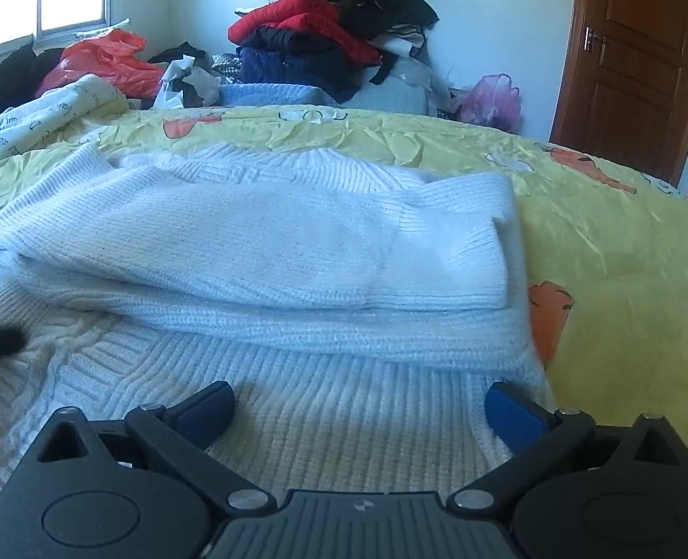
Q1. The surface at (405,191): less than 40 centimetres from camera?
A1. yep

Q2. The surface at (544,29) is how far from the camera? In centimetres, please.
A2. It's 154.4 centimetres away.

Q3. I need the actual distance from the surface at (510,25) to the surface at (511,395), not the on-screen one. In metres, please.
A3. I get 2.219 metres.

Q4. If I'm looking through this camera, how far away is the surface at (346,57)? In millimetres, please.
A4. Somewhere near 1459 millimetres.

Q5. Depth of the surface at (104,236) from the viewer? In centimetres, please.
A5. Depth: 20.9 centimetres.

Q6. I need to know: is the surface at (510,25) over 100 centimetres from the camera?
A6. yep

